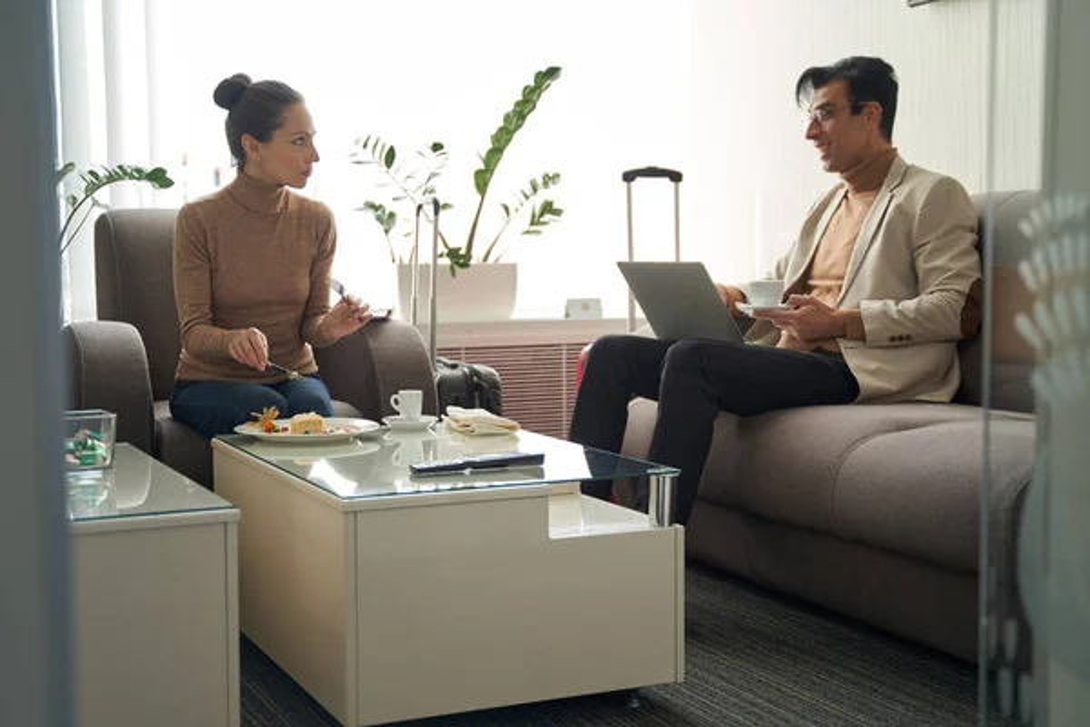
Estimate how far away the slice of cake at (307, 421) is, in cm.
242.4
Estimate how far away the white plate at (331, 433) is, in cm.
240.9
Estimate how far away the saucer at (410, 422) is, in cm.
262.1
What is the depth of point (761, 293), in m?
2.846
